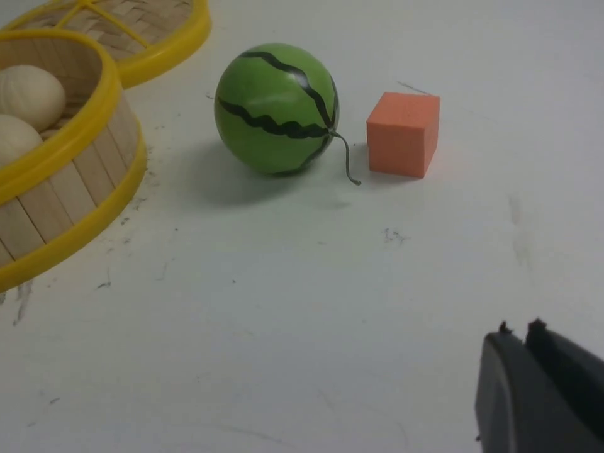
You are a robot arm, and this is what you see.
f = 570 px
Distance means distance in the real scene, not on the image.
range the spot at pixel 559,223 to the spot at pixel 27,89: 33.7 cm
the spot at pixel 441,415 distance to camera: 23.5 cm
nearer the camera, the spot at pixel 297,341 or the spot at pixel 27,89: The spot at pixel 297,341
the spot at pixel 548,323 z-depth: 25.9 cm
